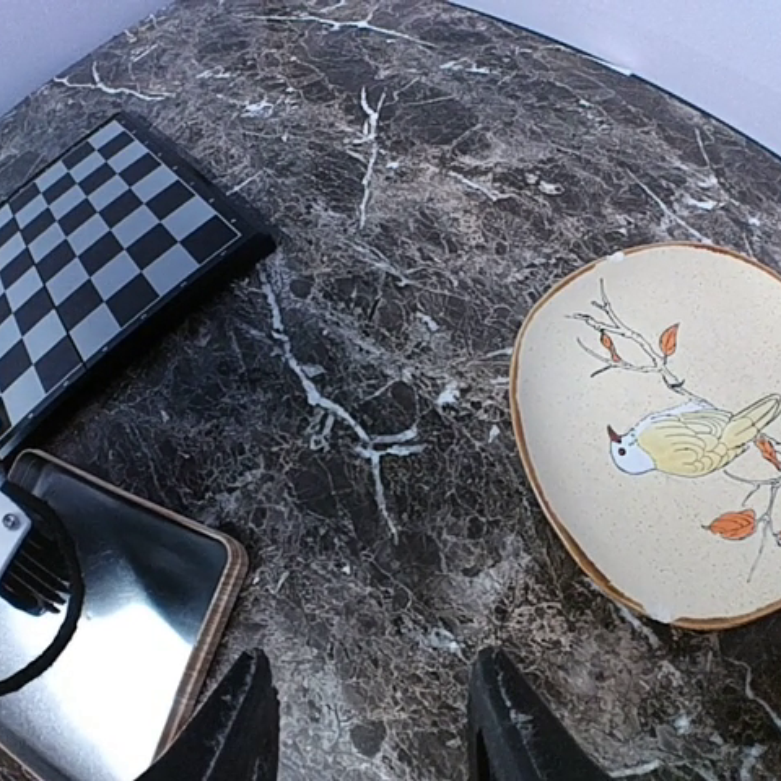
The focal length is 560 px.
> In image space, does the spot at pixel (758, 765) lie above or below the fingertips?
Below.
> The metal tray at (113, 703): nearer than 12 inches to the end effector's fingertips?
Yes.
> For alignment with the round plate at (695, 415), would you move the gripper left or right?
Right.
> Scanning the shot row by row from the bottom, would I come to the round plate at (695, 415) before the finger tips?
No.
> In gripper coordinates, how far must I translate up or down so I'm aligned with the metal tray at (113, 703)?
Down 6.1 inches.
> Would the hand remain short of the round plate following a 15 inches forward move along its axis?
No.
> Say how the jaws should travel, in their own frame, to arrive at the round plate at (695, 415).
Right 6.2 inches, down 1.1 inches, forward 5.9 inches.
